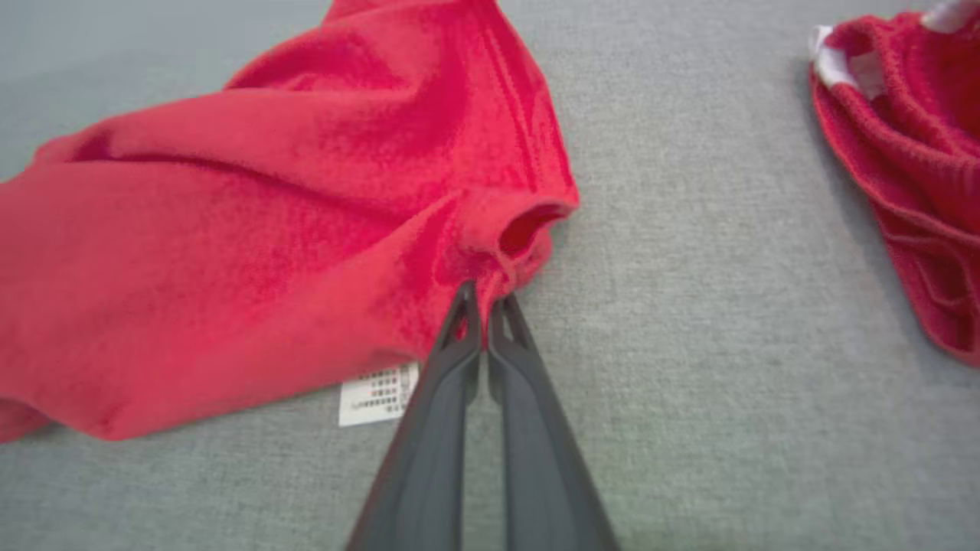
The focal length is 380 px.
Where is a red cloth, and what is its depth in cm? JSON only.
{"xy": [230, 252], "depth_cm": 12.5}
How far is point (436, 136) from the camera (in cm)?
13.3
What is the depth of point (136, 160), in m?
0.119
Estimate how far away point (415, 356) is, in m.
0.113
